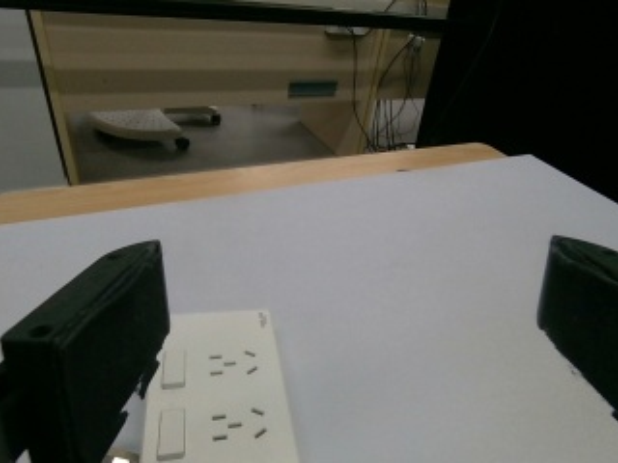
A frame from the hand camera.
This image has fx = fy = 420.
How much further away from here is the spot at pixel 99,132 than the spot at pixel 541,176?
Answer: I'd say 4.5 feet.
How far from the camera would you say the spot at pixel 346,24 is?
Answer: Maybe 4.2 feet.
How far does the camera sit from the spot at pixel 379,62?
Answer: Maybe 6.0 feet.
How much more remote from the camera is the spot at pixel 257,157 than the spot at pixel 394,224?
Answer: By about 5.1 feet.
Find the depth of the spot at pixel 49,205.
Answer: The depth is 1.6 feet.
